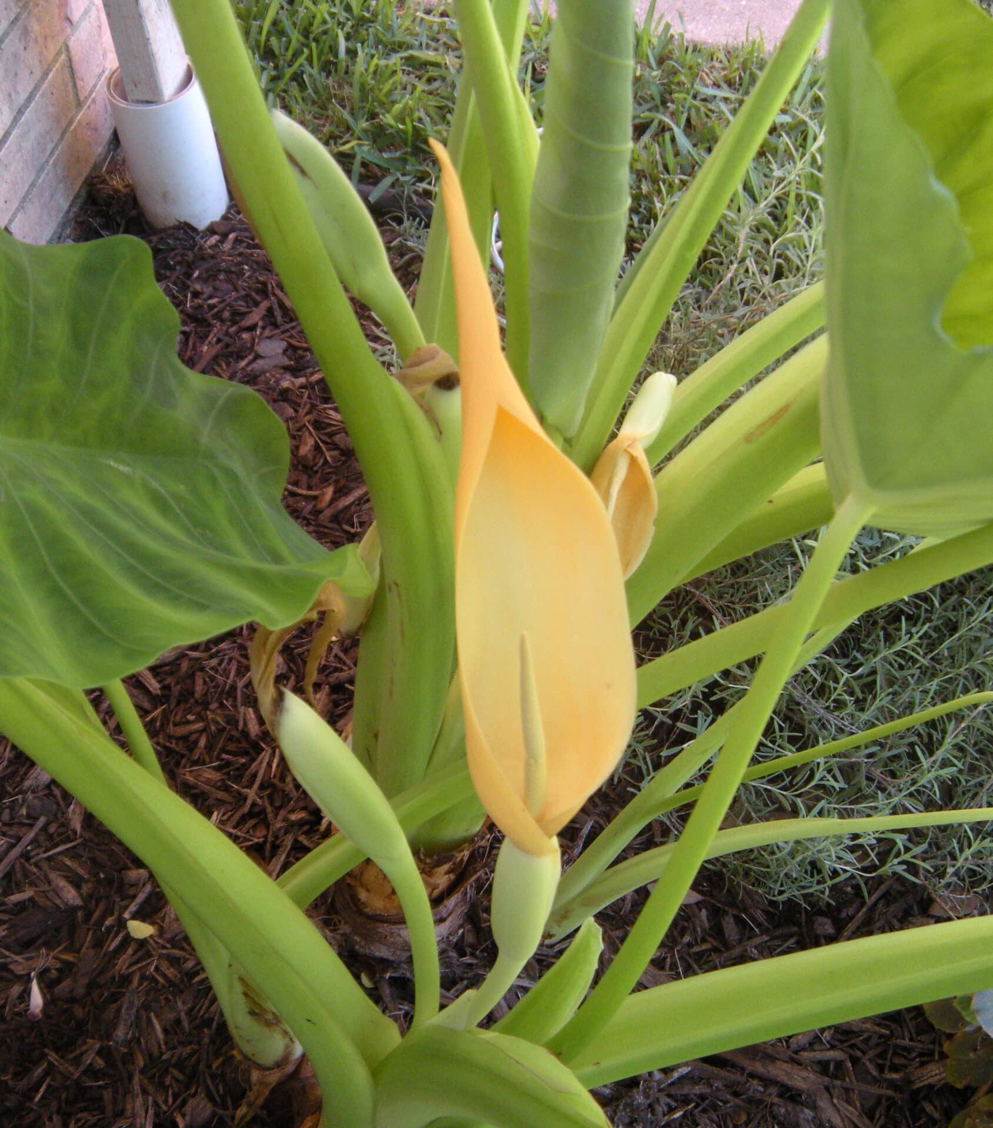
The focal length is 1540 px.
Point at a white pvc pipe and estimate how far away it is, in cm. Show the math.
Position in the image: (170, 155)
Opposite edges: (119, 69), (203, 227)
Apparent size = sqrt((203 - 119)^2 + (227 - 69)^2) = 179 px
Real size: about 17.0 cm
Depth = focal length * real size / apparent size = 1540 * 17.0 / 179 = 146.3 cm
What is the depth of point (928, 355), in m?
0.640
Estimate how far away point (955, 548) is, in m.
0.761
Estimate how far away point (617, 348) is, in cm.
93.0
